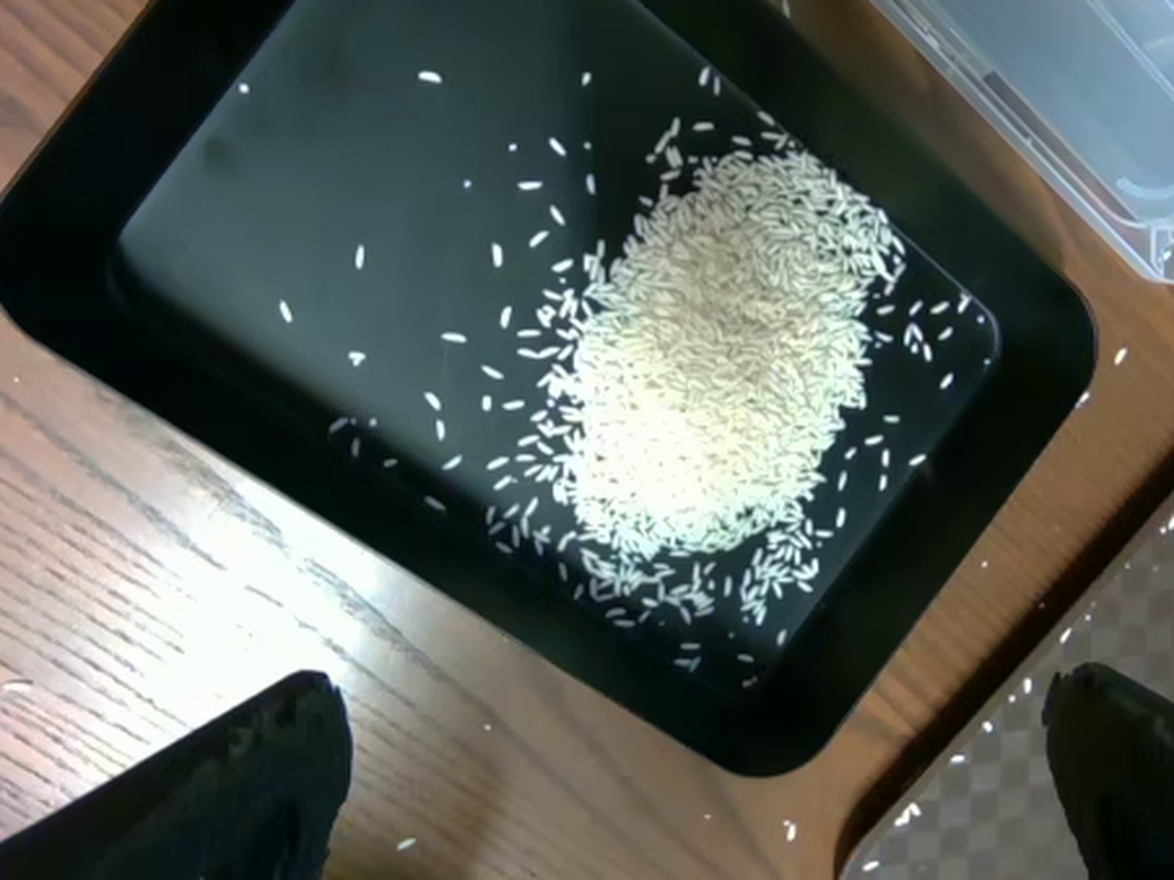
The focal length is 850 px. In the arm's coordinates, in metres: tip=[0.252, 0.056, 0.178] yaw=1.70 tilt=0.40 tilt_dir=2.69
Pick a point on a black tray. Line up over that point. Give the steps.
Black tray: at (35, 232)
Where the gripper would land: (557, 448)
Error right in the image ~ -0.134 m
Error up in the image ~ 0.064 m
Image right, in the arm's axes = (cos(yaw), sin(yaw)) = (cos(1.70), sin(1.70)) = (-0.129, 0.992)
Image up, in the arm's axes = (-sin(yaw), cos(yaw)) = (-0.992, -0.129)
Move = error right * image right + error up * image up = -0.134 * (-0.129, 0.992) + 0.064 * (-0.992, -0.129) = (-0.046, -0.141) m
New position = tip + move = (0.252, 0.056) + (-0.046, -0.141) = (0.206, -0.085) m
Distance to move = sqrt((-0.046)**2 + (-0.141)**2) = 0.148 m
Lined up before moving (within 0.02 m)? 0.148 >= 0.02, so no
